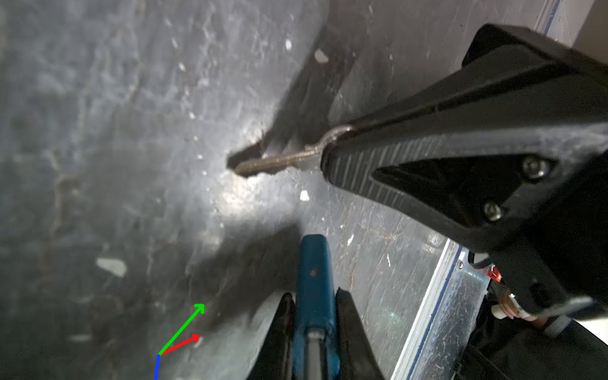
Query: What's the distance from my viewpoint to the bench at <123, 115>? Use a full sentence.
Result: The bench at <123, 115> appears at a camera distance of 0.05 metres.
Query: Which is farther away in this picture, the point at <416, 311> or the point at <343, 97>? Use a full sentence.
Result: From the camera's viewpoint, the farther of the point at <416, 311> and the point at <343, 97> is the point at <416, 311>.
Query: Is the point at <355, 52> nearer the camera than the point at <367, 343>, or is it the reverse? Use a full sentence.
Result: Comparing the point at <355, 52> with the point at <367, 343>, the nearer to the camera is the point at <367, 343>.
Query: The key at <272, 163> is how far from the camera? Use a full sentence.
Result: Along the camera's viewing axis, the key at <272, 163> is 0.08 metres out.
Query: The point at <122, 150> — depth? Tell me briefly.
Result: The depth of the point at <122, 150> is 0.06 metres.
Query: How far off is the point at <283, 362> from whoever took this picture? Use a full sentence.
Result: Along the camera's viewing axis, the point at <283, 362> is 0.06 metres out.
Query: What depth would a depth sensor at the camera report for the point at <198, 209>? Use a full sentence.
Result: The image puts the point at <198, 209> at a depth of 0.07 metres.
